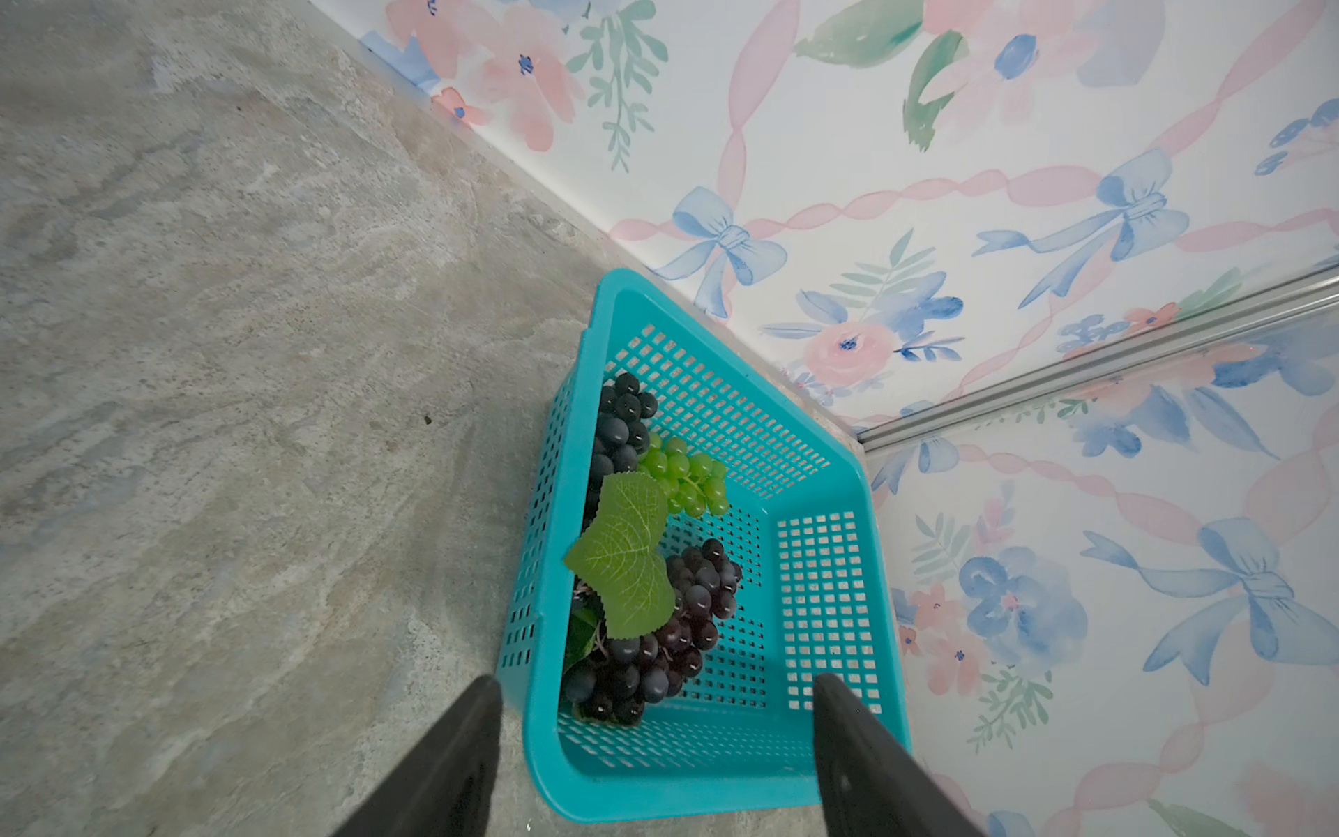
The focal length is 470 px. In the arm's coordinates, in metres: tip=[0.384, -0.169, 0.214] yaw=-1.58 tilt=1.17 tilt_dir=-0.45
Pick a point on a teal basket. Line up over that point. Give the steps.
Teal basket: at (811, 498)
Going straight down, the gripper lands at: (360, 703)
Gap right in the picture: about 0.354 m
Gap up in the picture: about 0.175 m
Picture right, in the arm's axes = (cos(yaw), sin(yaw)) = (cos(-1.58), sin(-1.58)) = (-0.009, -1.000)
Picture up, in the arm's axes = (-sin(yaw), cos(yaw)) = (1.000, -0.009)
Move = gap right * picture right + gap up * picture up = 0.354 * (-0.009, -1.000) + 0.175 * (1.000, -0.009) = (0.172, -0.356) m
Target = tip + move = (0.384, -0.169) + (0.172, -0.356) = (0.556, -0.525) m
Distance to move = sqrt(0.172^2 + (-0.356)^2) = 0.395 m
Lined up to begin with (within 0.02 m)? 0.395 >= 0.02, so no
